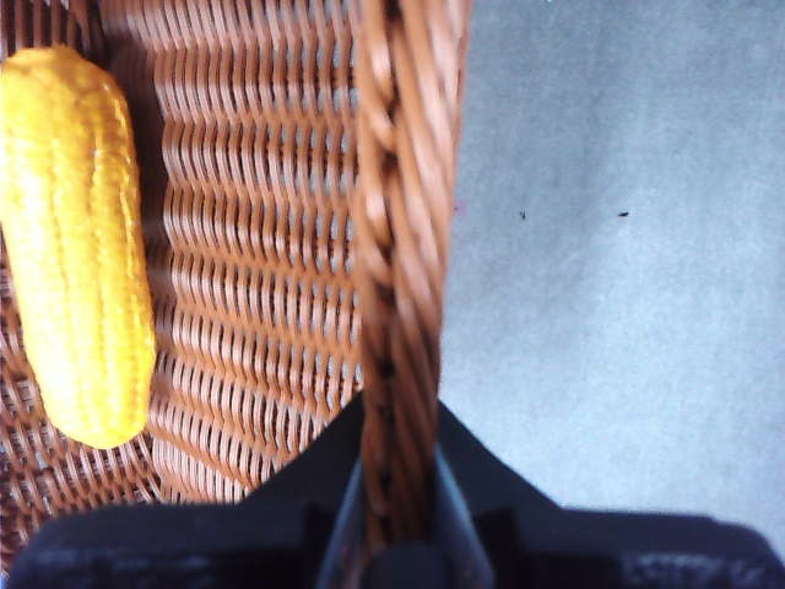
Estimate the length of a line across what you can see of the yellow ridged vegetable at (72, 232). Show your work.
Real size ≈ 13.8 cm
Opposite edges: (54, 47), (94, 447)
Size in the image = √((94 - 54)² + (447 - 47)²) = 402 px
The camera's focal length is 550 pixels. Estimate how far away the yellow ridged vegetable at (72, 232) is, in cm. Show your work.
Distance = focal length × real size / size in the image = 550 × 13.8 / 402 = 18.9 cm
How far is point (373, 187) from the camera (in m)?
0.089
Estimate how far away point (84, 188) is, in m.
0.180
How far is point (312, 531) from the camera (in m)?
0.057
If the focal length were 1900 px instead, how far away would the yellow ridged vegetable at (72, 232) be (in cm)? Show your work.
Distance = focal length × real size / size in the image = 1900 × 13.8 / 402 = 65.2 cm
